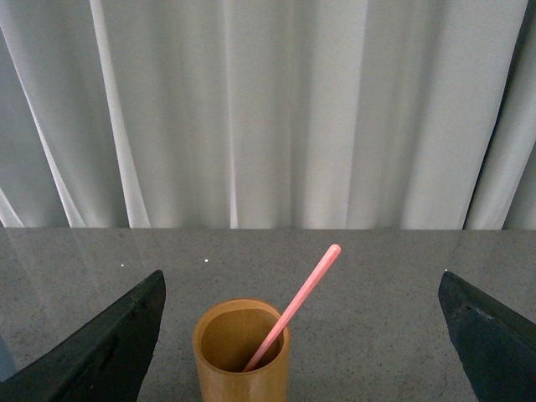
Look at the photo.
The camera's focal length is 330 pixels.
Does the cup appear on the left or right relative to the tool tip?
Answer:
left
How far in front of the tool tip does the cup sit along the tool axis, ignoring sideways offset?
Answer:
5.4 in
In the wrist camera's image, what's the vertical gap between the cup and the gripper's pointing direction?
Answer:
down: 7.6 in
